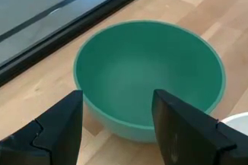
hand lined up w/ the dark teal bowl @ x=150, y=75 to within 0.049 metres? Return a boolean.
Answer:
False
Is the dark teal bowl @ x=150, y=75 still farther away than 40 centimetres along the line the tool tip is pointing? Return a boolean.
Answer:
False
